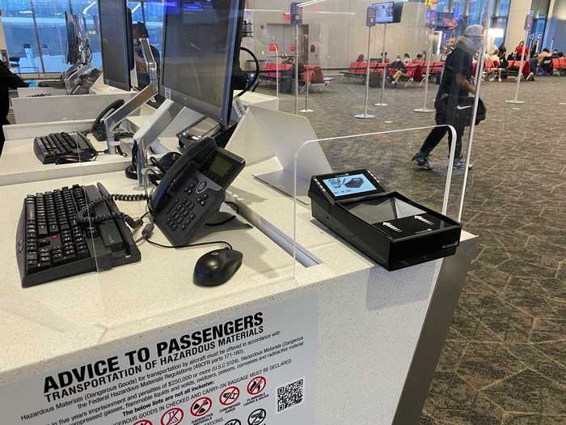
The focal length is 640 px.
- In three-dimensional space, how far apart are the scanner glass plate located at [382, 210] and the black desk phone located at [193, 189] (metres)?
= 0.36
- 0.68 meters — is the black desk phone located at [193, 189] closer than that to the camera? Answer yes or no.
= No
- How much distance separates the camera from the black keyboard located at [68, 236] (metres)?
= 1.18
- Quick one: depth of the scanner glass plate located at [382, 210] (metres)?
= 1.16
